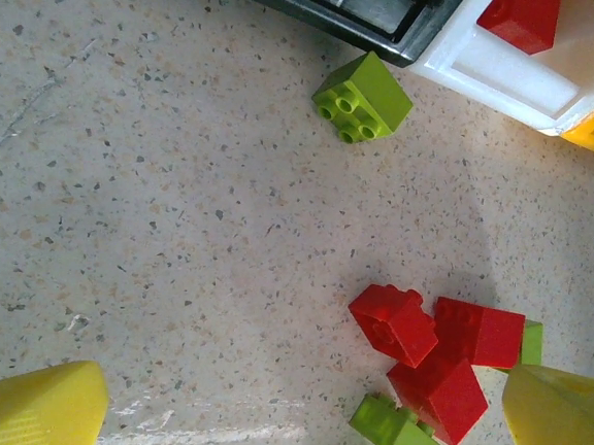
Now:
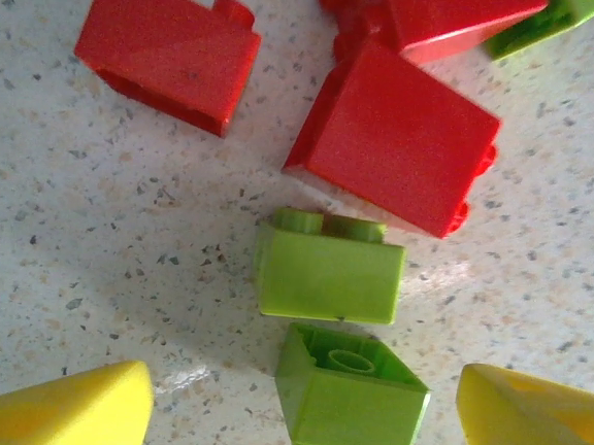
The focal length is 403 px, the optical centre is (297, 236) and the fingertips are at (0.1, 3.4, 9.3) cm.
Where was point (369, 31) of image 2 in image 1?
[465, 351]
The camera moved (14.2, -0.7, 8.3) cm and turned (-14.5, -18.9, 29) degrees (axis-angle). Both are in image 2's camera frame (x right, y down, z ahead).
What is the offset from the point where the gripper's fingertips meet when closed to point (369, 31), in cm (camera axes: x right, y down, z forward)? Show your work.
Same point in image 1: (465, 351)
Lens distortion: small
Without the rotation = (465, 351) rotated by (14.5, 18.9, -29) degrees = (664, 109)
Parallax in x = 664 - 369 = 295 px
Pixels from centre = 664 - 297 = 367 px
Depth = (focal length * move right - pixels from centre * move ahead) / parallax = (403 * 14.2 - 367 * 8.3) / 295 = (5722.6 - 3046.1) / 295 = 2676.5 / 295 = 9.1 cm
Right of the camera = (x - centre x) * depth / focal length = (369 - 297) * 9.1 / 403 = 1.6 cm
Down from the camera = (y - centre y) * depth / focal length = (31 - 236) * 9.1 / 403 = -4.6 cm
From the fingertips = (right, down, depth) - fingertips = (1.6, -4.6, 9.1) - (0.1, 3.4, 9.3) = (1.5, -8.0, -0.2) cm
Between the fingers? no
